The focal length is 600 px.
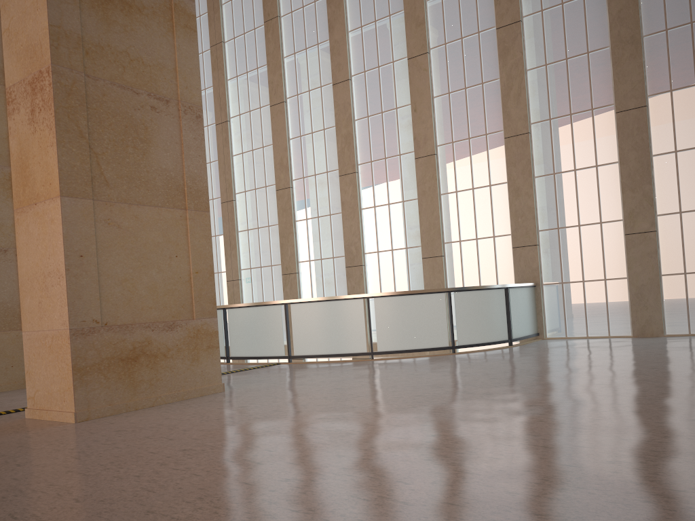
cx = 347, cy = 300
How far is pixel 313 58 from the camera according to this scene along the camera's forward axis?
23672 millimetres

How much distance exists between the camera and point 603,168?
17576mm

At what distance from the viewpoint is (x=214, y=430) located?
7888 mm

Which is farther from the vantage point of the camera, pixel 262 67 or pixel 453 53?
pixel 262 67

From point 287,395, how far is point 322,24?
17744mm

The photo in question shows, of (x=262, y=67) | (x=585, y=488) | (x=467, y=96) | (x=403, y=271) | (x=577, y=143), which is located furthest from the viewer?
(x=262, y=67)

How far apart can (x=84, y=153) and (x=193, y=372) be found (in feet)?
13.9

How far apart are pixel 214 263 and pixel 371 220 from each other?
342 inches

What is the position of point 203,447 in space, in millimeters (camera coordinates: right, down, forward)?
(-1664, 1703, 6930)

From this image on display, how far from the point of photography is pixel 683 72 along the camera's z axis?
16.3 m

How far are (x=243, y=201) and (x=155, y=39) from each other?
601 inches

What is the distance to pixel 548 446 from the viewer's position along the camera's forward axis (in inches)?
231

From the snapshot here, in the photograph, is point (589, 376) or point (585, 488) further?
point (589, 376)

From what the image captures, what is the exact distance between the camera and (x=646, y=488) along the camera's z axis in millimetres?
4463

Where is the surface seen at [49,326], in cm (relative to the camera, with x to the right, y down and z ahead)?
(-479, 43, 963)

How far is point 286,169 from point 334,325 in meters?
10.5

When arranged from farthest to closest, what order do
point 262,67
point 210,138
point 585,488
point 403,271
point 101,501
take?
point 210,138 → point 262,67 → point 403,271 → point 101,501 → point 585,488

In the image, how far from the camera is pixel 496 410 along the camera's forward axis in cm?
784

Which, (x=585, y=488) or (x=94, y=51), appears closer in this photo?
(x=585, y=488)

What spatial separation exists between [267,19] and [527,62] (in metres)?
11.6

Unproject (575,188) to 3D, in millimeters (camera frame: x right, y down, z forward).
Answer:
(6845, -3336, 18054)

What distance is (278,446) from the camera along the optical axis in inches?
265

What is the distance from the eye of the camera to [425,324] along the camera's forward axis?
52.3ft
